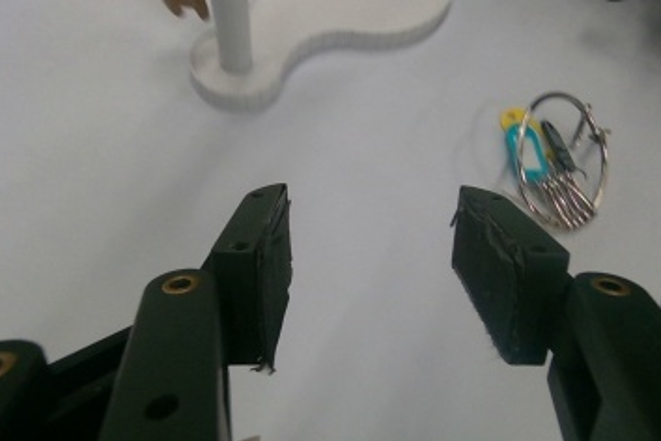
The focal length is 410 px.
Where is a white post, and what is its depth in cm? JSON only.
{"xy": [230, 51], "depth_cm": 24.0}
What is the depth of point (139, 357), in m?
0.057
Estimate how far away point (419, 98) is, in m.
0.287
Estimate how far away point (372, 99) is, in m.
0.279
